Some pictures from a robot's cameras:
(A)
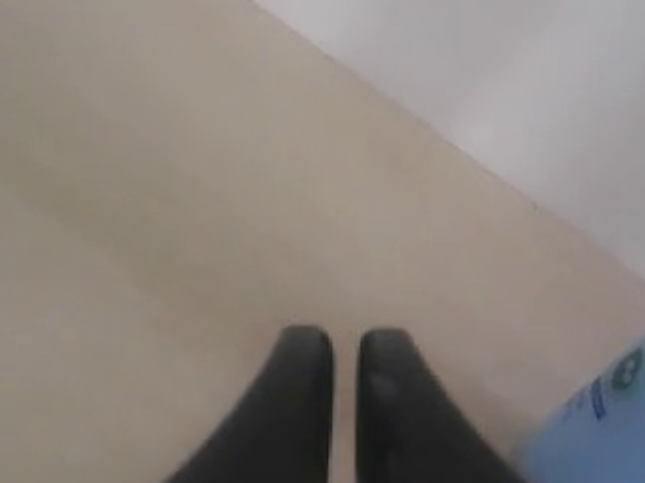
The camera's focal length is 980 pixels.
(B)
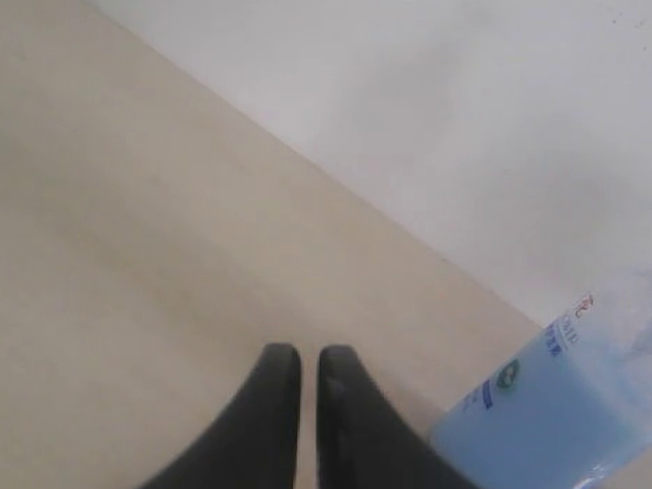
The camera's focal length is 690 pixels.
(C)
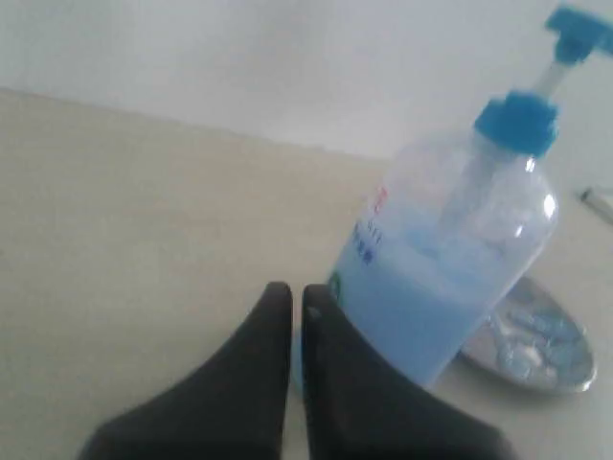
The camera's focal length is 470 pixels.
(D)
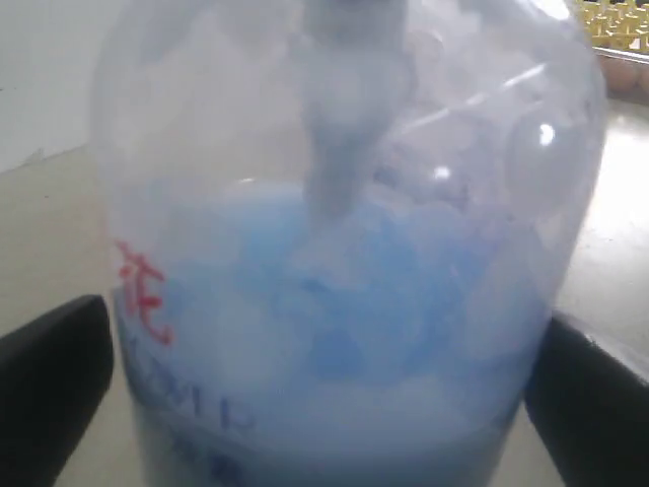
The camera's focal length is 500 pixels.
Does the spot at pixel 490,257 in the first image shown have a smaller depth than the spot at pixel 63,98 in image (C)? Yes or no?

no

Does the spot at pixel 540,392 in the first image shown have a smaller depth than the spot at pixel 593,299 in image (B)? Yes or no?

no

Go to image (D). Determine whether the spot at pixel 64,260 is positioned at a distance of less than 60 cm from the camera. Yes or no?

yes

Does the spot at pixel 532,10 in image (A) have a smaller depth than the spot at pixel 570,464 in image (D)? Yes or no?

no

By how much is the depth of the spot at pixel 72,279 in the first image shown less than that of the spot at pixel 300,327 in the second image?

8.8 cm

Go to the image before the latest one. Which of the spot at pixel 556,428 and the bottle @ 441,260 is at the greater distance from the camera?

the spot at pixel 556,428

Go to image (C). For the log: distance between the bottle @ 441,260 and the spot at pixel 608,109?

71.4 cm

